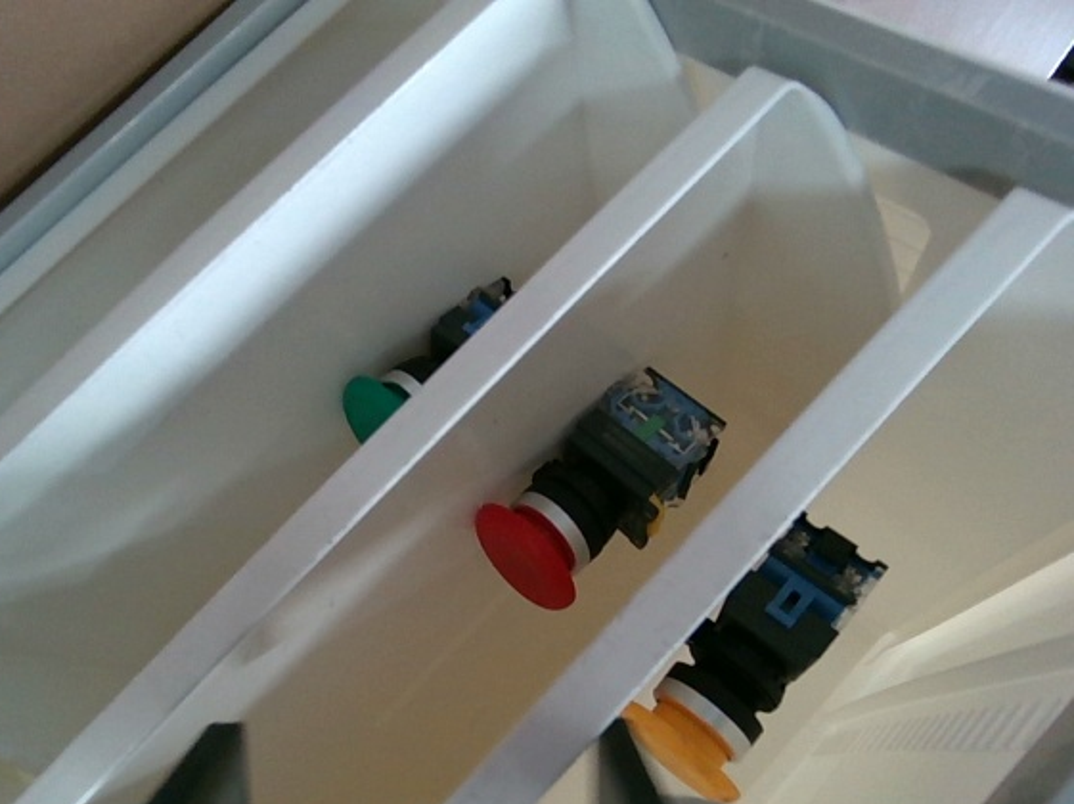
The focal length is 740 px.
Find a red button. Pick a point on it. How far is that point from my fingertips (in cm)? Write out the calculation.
Where the fingertips would meet: pixel (420, 748), depth: about 16.4 cm
Red button: pixel (527, 556), depth: about 23.9 cm
Forward = object depth - fingertip depth = 23.9 - 16.4 = 7.5 cm
Right of the fingertips: about 3.0 cm
Down from the fingertips: about -3.4 cm
Distance = sqrt(forward^2 + right^2 + down^2) = sqrt(7.5^2 + 3.0^2 + (-3.4)^2) = 8.8 cm
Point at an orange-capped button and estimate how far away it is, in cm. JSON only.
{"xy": [690, 730], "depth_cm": 21.2}
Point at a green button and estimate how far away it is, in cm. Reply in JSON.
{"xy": [370, 406], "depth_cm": 26.2}
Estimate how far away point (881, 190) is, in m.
0.19
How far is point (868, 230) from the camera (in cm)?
20.3
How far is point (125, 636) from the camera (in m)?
0.24
